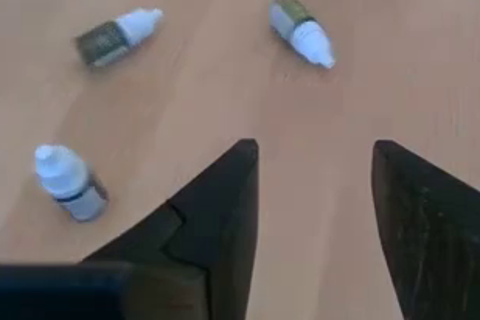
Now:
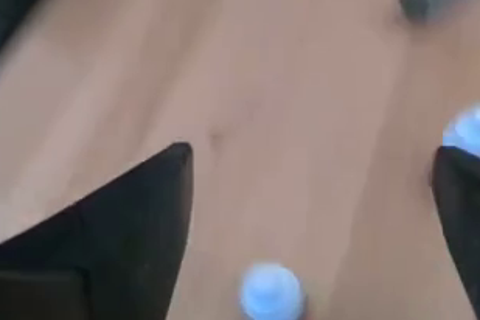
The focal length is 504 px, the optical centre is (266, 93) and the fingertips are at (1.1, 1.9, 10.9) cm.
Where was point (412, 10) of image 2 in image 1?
[87, 60]
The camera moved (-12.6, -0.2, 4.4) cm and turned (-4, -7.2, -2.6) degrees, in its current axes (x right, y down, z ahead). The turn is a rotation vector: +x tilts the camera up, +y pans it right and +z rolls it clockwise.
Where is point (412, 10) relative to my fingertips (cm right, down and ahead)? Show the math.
Match in image 1: (87, 60)
Lens distortion: small
With the camera's turn undone = (87, 60) rotated by (4, 7.2, 2.6) degrees = (157, 20)
Disparity in x = 157 − 412 = -255 px
Pixels from centre = 157 − 266 = -109 px
Depth = (focal length × move right − pixels from centre × move ahead) / disparity = (504 × (-12.6) − (-109) × 4.4) / (-255) = (-6350.4 − (-479.6)) / (-255) = -5870.8 / (-255) = 23.0 cm
Right of the camera = (x − centre x) × depth / focal length = (412 − 266) × 23.0 / 504 = 6.7 cm
Down from the camera = (y − centre y) × depth / focal length = (10 − 93) × 23.0 / 504 = -3.8 cm
From the fingertips = (right, down, depth) − fingertips = (6.7, -3.8, 23.0) − (1.1, 1.9, 10.9) = (5.6, -5.7, 12.1) cm
Between the fingers? no
